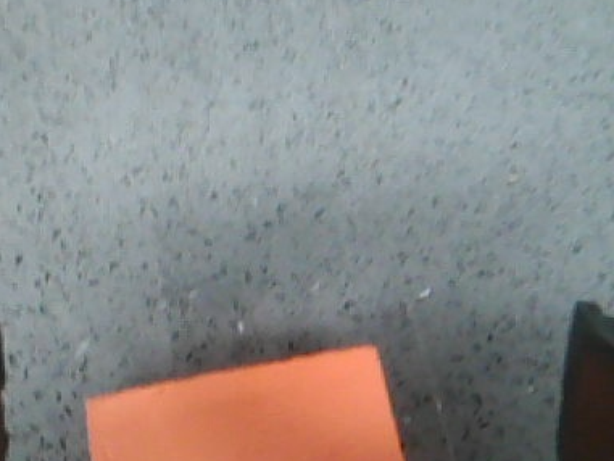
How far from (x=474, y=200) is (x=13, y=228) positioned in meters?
0.141

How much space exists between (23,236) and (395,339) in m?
0.112

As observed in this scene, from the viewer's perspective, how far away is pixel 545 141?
26.3cm

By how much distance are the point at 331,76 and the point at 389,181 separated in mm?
42

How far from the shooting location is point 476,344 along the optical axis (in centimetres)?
23.5

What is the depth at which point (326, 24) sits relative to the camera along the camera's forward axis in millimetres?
269

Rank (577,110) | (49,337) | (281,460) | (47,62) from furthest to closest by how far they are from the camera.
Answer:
(577,110) → (47,62) → (49,337) → (281,460)

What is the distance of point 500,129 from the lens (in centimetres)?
26.3

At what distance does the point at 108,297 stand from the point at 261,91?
83 mm

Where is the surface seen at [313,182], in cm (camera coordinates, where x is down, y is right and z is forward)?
(-1.5, 0.2, 24.6)

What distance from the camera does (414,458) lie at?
220 mm

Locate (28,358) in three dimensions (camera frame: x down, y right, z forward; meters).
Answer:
(0.035, -0.076, 0.215)

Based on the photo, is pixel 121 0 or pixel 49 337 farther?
pixel 121 0

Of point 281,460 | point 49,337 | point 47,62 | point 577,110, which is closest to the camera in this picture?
point 281,460

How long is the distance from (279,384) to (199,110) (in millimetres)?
118

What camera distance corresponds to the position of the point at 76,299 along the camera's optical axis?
22.3 cm

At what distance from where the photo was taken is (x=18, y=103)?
0.243 m

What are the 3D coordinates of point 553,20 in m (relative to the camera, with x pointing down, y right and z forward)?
(-0.075, 0.088, 0.283)

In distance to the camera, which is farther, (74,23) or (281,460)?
(74,23)

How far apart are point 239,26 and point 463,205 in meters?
0.096

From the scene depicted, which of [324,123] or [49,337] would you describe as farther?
[324,123]

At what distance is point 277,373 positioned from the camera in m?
0.161

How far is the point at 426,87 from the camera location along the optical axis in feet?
0.870
